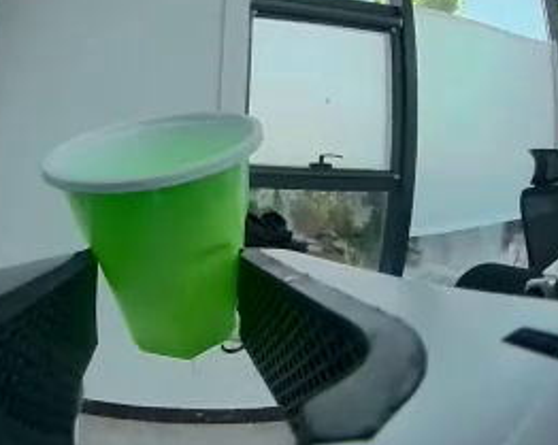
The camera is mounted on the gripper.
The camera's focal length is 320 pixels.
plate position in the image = no plate visible
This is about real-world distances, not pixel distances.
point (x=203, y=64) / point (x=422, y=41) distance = 1.34 m
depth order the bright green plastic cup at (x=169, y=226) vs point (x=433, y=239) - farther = point (x=433, y=239)
